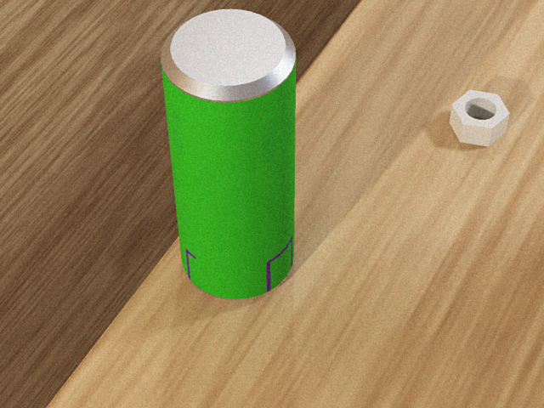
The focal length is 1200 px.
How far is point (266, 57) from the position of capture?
0.465 m

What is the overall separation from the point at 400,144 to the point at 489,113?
50 millimetres

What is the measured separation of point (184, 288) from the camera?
1.834 ft

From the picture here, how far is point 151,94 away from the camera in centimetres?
100.5

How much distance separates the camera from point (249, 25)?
47.7 cm

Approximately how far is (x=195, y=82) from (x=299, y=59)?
844mm

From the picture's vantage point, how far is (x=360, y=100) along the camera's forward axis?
641 millimetres

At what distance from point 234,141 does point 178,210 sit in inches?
2.63

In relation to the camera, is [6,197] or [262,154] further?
[6,197]

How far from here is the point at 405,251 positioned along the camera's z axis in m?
0.573

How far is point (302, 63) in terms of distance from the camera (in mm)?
1302

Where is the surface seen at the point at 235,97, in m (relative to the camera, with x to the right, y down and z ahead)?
(-0.014, -0.040, 0.455)

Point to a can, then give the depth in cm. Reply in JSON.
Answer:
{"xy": [232, 150], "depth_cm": 47.5}

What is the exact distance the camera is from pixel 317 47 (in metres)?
1.327

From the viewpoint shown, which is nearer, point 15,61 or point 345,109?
point 345,109

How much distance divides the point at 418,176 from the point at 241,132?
16.2 cm

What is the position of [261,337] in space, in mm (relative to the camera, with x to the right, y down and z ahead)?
(-5, 60, 540)

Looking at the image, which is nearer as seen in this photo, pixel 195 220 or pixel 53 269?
pixel 195 220
